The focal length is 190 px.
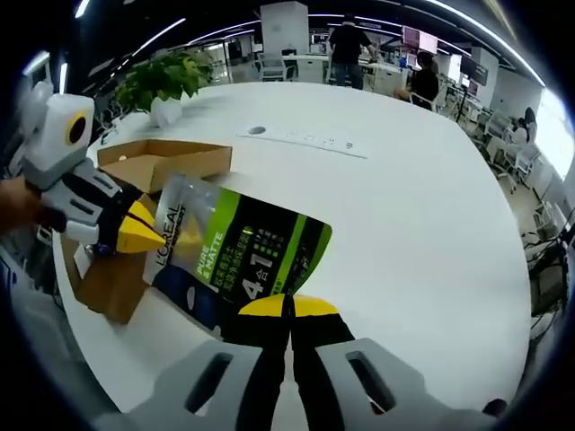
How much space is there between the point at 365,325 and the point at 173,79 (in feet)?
2.474

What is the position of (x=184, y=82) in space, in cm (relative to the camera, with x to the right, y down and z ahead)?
(-35.2, -44.3, 45.9)

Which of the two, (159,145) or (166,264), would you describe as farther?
(159,145)

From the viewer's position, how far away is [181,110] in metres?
0.632

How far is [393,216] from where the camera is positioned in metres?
0.234

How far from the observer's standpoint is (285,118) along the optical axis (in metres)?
0.454

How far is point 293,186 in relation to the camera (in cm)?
28.2

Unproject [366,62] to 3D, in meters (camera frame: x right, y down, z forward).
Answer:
(1.119, -2.155, 1.910)

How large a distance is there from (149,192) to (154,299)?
130 millimetres

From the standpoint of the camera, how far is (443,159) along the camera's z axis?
328 mm

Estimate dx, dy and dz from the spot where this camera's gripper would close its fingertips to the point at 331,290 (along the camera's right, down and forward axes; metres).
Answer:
(0.033, 0.025, 0.051)

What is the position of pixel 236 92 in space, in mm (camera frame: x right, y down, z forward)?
(-241, -563, 735)

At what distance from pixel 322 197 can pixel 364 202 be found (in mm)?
60

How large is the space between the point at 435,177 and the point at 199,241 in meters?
0.401

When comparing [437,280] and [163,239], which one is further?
[437,280]

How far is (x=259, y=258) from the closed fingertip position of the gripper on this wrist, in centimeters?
3.9

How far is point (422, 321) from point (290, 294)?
0.156 meters

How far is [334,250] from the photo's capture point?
209mm

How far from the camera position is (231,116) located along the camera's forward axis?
1.652ft

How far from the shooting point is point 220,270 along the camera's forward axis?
137mm

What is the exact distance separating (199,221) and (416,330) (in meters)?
0.239

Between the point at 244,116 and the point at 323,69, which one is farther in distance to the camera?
the point at 323,69

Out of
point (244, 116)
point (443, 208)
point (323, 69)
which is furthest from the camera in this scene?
point (323, 69)

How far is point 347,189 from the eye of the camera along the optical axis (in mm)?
271

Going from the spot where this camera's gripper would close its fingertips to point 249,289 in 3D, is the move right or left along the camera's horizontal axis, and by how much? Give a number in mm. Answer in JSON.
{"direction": "left", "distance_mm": 40}

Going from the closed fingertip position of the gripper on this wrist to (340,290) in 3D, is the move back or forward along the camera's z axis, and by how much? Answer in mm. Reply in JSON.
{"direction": "forward", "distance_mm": 50}

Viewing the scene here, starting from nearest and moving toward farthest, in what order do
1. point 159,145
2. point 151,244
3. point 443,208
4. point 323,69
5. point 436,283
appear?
point 151,244
point 436,283
point 443,208
point 159,145
point 323,69
